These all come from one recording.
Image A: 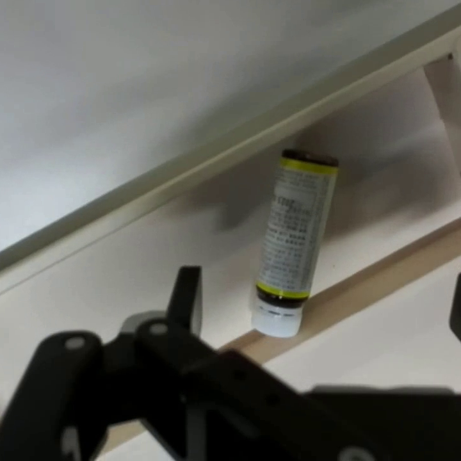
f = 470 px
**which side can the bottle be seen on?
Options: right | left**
right

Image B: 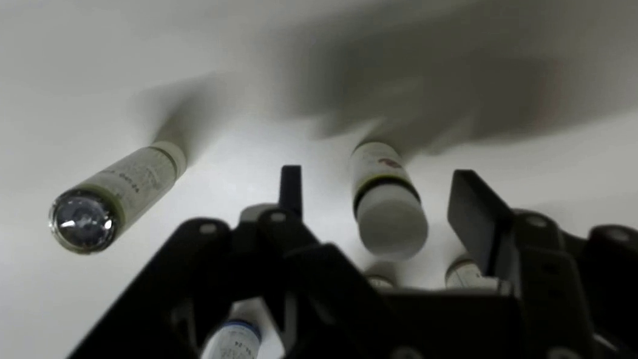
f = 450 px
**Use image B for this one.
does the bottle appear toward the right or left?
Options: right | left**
left

